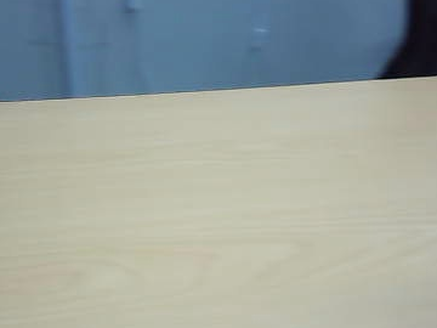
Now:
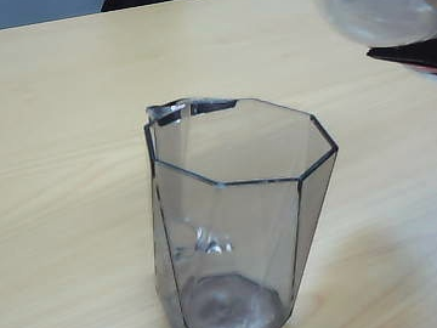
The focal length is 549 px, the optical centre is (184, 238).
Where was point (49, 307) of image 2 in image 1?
out of view
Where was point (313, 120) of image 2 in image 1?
out of view
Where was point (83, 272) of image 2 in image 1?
out of view
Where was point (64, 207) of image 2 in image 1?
[389, 273]
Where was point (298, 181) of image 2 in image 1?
out of view
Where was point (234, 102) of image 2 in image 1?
out of view
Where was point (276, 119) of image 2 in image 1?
out of view
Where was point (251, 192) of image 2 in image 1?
out of view
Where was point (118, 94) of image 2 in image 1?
out of view
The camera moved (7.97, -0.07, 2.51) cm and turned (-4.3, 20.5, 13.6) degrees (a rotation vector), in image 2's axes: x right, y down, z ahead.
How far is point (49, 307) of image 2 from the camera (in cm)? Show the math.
Same point in image 1: out of view, so can't triangulate
Estimated depth ≈ 29.5 cm
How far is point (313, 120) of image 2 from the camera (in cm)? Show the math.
Same point in image 1: out of view, so can't triangulate
Estimated depth ≈ 24.0 cm
